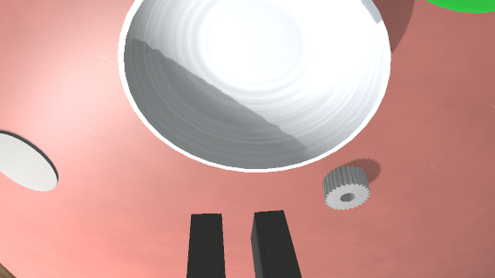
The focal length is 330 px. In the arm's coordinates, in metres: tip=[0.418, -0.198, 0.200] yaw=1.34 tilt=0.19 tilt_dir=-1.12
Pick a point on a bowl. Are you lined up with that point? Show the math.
Bowl: pixel (254, 57)
Going straight down, the gripper lands at: (248, 57)
Error right in the picture ≈ 0.003 m
Error up in the picture ≈ 0.000 m
Picture right, in the arm's axes = (cos(yaw), sin(yaw)) = (cos(1.34), sin(1.34)) = (0.229, 0.973)
Picture up, in the arm's axes = (-sin(yaw), cos(yaw)) = (-0.973, 0.229)
Move = error right · picture right + error up · picture up = 0.003 · (0.229, 0.973) + 0.000 · (-0.973, 0.229) = (0.001, 0.003) m
Goal = tip + move = (0.418, -0.198) + (0.001, 0.003) = (0.419, -0.195) m
Distance to move = √(0.001² + 0.003²) = 0.003 m
Lined up (within 0.02 m)? 0.003 < 0.02, so yes
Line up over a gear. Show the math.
Gear: pixel (343, 185)
Going straight down, the gripper lands at: (248, 57)
Error right in the picture ≈ 0.080 m
Error up in the picture ≈ -0.097 m
Picture right, in the arm's axes = (cos(yaw), sin(yaw)) = (cos(1.34), sin(1.34)) = (0.229, 0.973)
Picture up, in the arm's axes = (-sin(yaw), cos(yaw)) = (-0.973, 0.229)
Move = error right · picture right + error up · picture up = 0.080 · (0.229, 0.973) + (-0.097) · (-0.973, 0.229) = (0.113, 0.056) m
Goal = tip + move = (0.418, -0.198) + (0.113, 0.056) = (0.531, -0.142) m
Distance to move = √(0.113² + 0.056²) = 0.126 m
Lined up before moving (within 0.02 m)? 0.126 ≥ 0.02, so no
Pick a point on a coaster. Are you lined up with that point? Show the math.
Coaster: pixel (21, 160)
Going straight down, the gripper lands at: (248, 57)
Error right in the picture ≈ -0.215 m
Error up in the picture ≈ -0.132 m
Picture right, in the arm's axes = (cos(yaw), sin(yaw)) = (cos(1.34), sin(1.34)) = (0.229, 0.973)
Picture up, in the arm's axes = (-sin(yaw), cos(yaw)) = (-0.973, 0.229)
Move = error right · picture right + error up · picture up = -0.215 · (0.229, 0.973) + (-0.132) · (-0.973, 0.229) = (0.079, -0.239) m
Goal = tip + move = (0.418, -0.198) + (0.079, -0.239) = (0.497, -0.437) m
Distance to move = √(0.079² + (-0.239)²) = 0.252 m
Lined up (within 0.02 m)? 0.252 ≥ 0.02, so no
